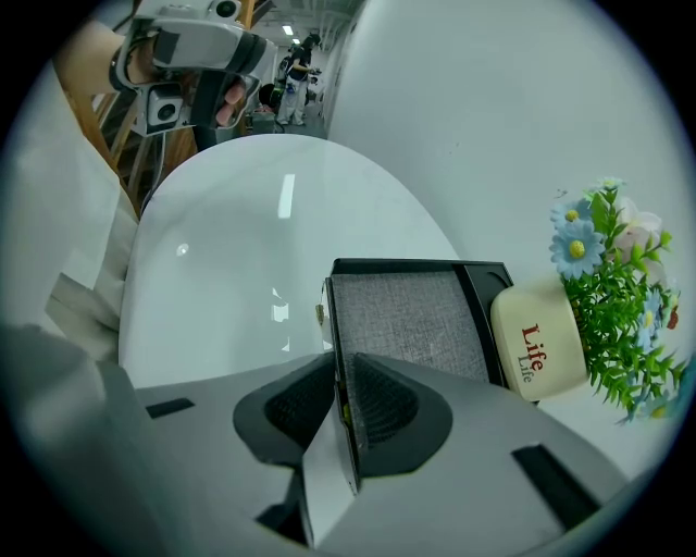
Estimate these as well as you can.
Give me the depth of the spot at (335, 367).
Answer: 4 in.
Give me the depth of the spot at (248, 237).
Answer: 8 in.
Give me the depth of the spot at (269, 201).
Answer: 9 in.
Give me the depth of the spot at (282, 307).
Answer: 7 in.
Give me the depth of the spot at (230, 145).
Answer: 11 in.
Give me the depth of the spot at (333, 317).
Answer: 5 in.
